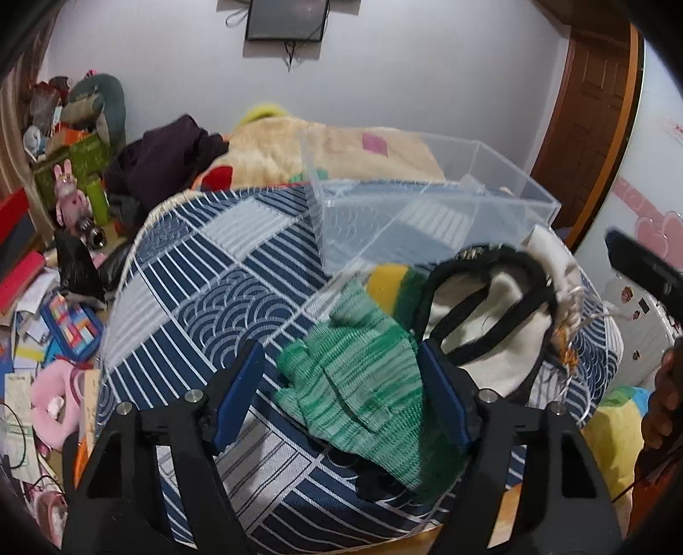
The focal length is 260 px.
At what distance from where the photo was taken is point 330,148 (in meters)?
0.272

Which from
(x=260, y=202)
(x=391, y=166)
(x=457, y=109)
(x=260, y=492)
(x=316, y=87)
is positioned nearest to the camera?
(x=260, y=492)

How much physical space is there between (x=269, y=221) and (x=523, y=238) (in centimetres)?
26.6

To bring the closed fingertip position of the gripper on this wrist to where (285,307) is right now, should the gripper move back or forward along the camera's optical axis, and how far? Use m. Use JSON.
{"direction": "forward", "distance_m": 0.053}

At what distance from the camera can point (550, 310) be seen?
0.413 feet

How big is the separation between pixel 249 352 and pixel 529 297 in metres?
0.141

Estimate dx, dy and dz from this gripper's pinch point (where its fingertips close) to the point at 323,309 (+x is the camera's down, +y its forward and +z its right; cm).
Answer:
(-1.1, 5.5, -1.3)

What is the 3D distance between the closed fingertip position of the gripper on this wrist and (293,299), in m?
0.070

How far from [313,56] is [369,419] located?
5.113 ft

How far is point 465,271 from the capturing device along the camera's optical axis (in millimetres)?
129

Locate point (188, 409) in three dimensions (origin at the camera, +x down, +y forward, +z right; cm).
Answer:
(4.1, 6.3, -4.7)

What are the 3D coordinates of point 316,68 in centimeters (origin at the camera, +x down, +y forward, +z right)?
(-112.5, 109.2, -13.8)

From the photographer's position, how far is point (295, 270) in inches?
8.16

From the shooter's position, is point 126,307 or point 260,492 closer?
point 260,492

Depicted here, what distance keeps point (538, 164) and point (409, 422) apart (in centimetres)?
247.2

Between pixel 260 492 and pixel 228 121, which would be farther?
pixel 228 121

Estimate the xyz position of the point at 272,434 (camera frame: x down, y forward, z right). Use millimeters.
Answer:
(86, 121, -38)

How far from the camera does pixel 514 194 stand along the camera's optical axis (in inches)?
10.25

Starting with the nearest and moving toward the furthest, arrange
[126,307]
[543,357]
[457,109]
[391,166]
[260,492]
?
1. [260,492]
2. [543,357]
3. [126,307]
4. [391,166]
5. [457,109]

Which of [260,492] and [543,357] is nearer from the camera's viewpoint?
[260,492]

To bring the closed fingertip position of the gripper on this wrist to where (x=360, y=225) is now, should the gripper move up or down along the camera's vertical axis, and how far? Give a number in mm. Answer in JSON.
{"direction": "up", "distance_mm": 69}

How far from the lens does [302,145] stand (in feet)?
0.710

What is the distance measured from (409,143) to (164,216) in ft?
1.017

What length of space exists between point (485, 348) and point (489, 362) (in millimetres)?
11

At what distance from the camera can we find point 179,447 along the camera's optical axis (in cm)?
4.8

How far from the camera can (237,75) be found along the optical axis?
1011mm

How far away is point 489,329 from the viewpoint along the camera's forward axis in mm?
128
